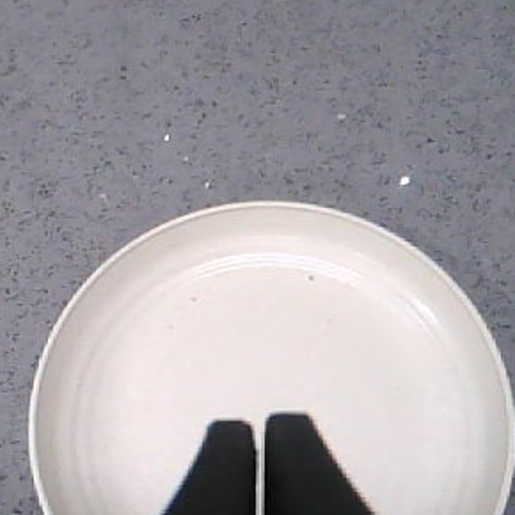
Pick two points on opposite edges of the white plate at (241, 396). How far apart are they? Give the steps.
True span ≈ 19.4 cm
Opposite edges: (32, 397), (510, 395)
Span in the image = √((510 − 32)² + (397 − 395)²) = 478 px
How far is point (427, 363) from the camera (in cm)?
38.3
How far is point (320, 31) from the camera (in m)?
0.504
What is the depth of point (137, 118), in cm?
46.9
